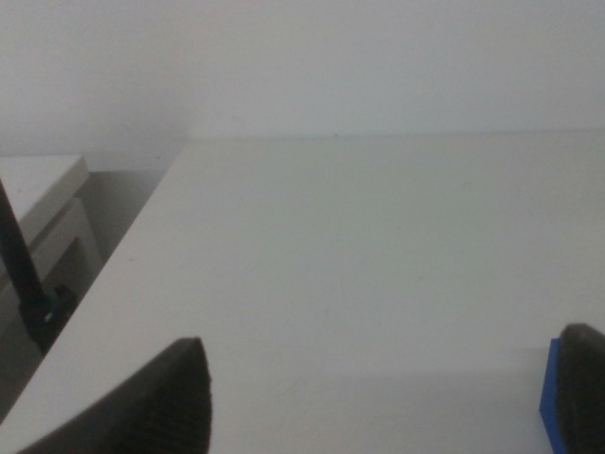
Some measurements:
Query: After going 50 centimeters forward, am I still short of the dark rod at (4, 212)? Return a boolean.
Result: false
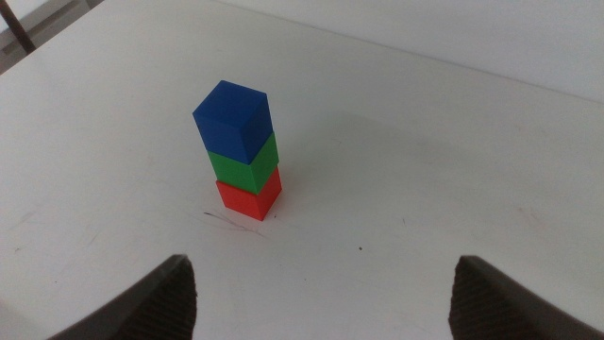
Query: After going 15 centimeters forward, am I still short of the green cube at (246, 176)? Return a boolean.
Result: true
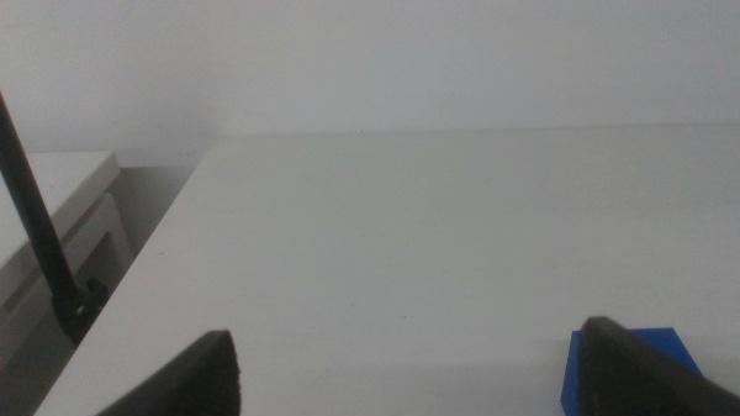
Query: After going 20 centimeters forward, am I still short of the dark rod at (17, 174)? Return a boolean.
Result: true
